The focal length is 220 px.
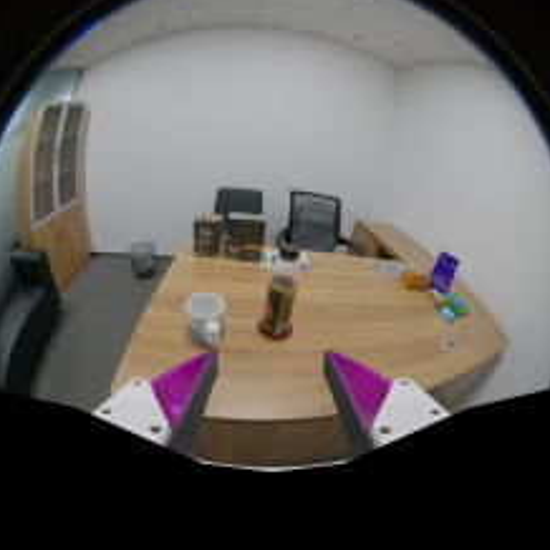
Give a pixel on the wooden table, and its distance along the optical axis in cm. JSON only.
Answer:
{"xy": [293, 369], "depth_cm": 45.6}

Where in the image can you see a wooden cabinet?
(61, 167)

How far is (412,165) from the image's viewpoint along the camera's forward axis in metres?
1.482

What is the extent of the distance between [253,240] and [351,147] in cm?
158.7

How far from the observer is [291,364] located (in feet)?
1.528

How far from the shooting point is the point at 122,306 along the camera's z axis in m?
1.460

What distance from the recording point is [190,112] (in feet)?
4.594

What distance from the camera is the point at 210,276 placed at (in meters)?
0.720

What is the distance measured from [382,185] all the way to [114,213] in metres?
2.748

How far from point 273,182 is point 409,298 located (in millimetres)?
1502

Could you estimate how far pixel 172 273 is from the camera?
0.698 m

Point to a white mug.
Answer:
[208, 314]

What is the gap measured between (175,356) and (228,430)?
20.4 centimetres

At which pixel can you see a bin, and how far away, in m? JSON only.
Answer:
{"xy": [145, 256], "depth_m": 1.702}

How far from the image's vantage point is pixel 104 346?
110.0 centimetres

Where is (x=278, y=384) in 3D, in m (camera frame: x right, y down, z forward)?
(0.008, 0.227, 0.416)

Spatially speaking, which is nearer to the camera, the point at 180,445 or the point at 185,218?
the point at 180,445

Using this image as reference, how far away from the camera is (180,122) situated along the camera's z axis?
1434 mm

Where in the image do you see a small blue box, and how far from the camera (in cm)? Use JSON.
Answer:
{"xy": [447, 273], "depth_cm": 80.7}

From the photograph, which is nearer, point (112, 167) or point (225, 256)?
point (225, 256)

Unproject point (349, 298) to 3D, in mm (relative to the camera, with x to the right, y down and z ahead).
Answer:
(254, 82, 723)

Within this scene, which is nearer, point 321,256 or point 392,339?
point 392,339
